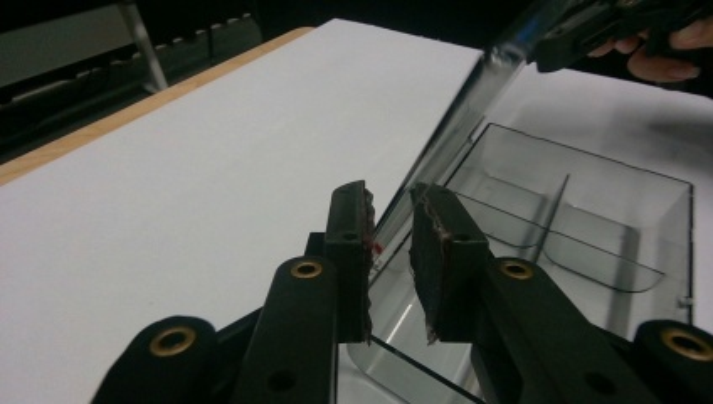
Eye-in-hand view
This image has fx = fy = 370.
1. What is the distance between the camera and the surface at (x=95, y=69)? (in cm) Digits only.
178.7
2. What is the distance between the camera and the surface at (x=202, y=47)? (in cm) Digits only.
208.5
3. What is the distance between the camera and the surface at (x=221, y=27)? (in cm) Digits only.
227.0
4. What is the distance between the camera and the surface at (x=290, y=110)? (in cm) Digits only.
36.2
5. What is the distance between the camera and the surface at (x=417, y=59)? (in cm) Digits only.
44.8
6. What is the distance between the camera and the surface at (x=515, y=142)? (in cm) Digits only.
24.9
